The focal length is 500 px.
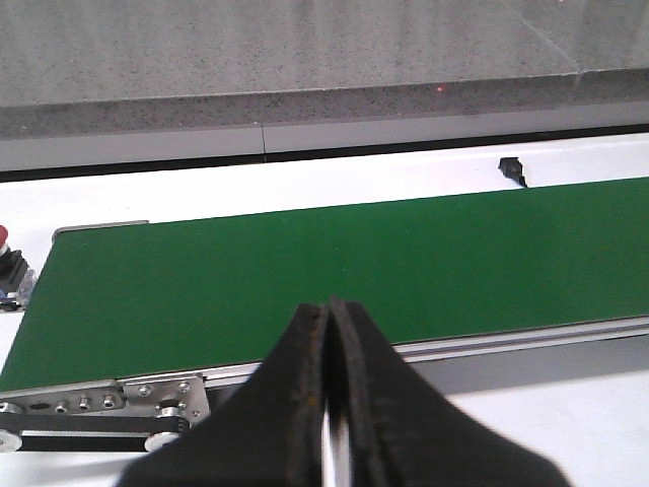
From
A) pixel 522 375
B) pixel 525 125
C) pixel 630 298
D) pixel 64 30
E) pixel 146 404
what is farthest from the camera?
pixel 64 30

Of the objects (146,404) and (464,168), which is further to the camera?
(464,168)

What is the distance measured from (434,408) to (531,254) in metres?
0.356

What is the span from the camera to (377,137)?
62.2 cm

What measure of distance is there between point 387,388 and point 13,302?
1.523ft

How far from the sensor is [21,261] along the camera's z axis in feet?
1.462

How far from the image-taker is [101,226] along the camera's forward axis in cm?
42.5

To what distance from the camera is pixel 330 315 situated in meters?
0.107

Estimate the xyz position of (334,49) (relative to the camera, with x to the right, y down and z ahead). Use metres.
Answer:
(0.011, -0.220, 0.639)

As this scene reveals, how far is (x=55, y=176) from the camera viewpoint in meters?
0.599

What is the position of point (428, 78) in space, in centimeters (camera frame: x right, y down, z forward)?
(11.9, -16.4, 57.4)

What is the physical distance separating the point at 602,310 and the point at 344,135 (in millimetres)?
356

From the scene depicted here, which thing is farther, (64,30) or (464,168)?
(64,30)

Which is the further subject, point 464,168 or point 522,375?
point 464,168

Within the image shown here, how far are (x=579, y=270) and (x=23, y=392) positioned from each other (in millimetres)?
391

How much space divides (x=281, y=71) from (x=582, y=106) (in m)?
0.369

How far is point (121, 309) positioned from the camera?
0.359 meters

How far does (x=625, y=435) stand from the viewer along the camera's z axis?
14.00 inches

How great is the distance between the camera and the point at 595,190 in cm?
45.4

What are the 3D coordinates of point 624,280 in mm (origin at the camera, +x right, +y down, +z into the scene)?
(221, 44, 372)

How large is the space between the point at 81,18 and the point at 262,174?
0.388m

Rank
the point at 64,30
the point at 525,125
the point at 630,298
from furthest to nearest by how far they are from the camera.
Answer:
1. the point at 64,30
2. the point at 525,125
3. the point at 630,298

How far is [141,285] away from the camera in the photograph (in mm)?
376
